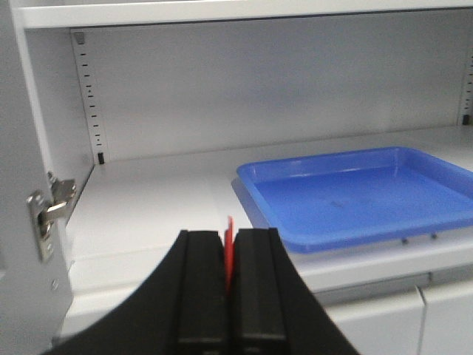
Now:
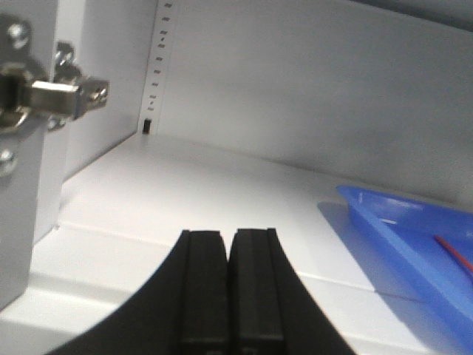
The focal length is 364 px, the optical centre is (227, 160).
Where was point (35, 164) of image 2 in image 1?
[59, 240]
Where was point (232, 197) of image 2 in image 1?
[173, 198]
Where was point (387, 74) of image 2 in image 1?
[263, 64]
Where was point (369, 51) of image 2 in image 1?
[244, 53]
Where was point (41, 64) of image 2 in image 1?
[48, 200]
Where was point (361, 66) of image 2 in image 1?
[243, 65]
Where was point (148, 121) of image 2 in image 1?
[101, 154]
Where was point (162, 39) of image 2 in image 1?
[89, 91]
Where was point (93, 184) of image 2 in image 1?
[81, 224]
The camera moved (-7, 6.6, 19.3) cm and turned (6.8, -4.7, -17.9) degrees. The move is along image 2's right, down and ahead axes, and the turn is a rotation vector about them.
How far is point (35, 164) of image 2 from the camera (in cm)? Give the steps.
In image 1: (59, 240)
Lens distortion: small
Corrected for the turn = (59, 240) rotated by (-6.8, 4.7, 17.9) degrees = (67, 231)
Disparity in y = 231 − 164 = 67 px
Pixels from centre = 231 − 160 = 71 px
Depth = (focal length × move down − pixels from centre × move ahead) ÷ disparity = (364 × 6.6 − 71 × 19.3) ÷ 67 = (2402.4 − 1370.3) ÷ 67 = 1032.1 ÷ 67 = 15.4 cm
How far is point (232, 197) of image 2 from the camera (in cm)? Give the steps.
In image 1: (173, 198)
Lens distortion: small
Corrected for the turn = (173, 198) rotated by (-6.8, 4.7, 17.9) degrees = (186, 227)
Disparity in x = 186 − 232 = -46 px
Pixels from centre = 186 − 227 = -41 px
Depth = (focal length × move right − pixels from centre × move ahead) ÷ disparity = (364 × (-7) − (-41) × 19.3) ÷ (-46) = (-2548 − (-791.3)) ÷ (-46) = -1756.7 ÷ (-46) = 38.2 cm
